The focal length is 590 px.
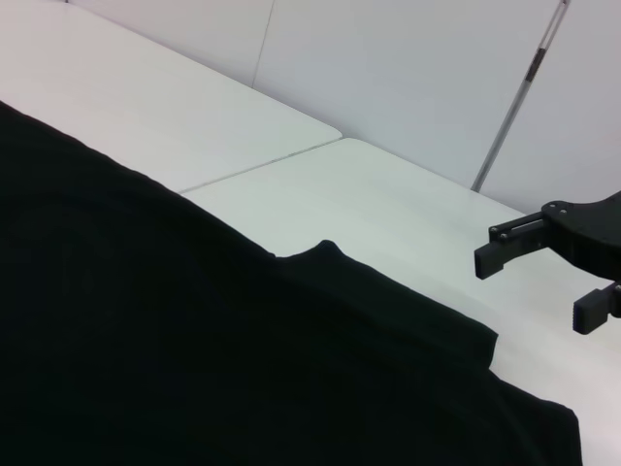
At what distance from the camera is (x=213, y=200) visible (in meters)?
0.556

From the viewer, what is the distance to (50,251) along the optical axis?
408 mm

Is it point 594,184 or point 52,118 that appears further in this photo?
point 594,184

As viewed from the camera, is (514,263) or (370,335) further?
(514,263)

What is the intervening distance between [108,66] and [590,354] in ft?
2.178

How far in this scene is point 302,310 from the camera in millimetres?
430

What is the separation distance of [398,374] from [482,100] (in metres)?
0.502

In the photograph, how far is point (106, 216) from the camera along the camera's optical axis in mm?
464

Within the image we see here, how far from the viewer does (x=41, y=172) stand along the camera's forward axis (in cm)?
49.4

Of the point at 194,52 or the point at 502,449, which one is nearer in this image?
the point at 502,449

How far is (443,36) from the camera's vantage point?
777 mm

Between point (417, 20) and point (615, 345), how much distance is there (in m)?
0.474

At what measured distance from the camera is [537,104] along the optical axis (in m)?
0.755

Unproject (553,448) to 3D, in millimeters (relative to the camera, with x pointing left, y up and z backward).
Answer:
(-159, -135, -380)

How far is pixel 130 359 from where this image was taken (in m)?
0.343

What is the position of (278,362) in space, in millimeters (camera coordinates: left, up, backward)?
(16, -80, -376)

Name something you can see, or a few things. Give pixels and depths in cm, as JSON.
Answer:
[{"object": "shirt", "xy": [194, 341], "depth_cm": 37.1}, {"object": "thin pole", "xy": [535, 67], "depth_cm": 74.1}]

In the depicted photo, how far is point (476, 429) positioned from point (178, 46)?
798 mm
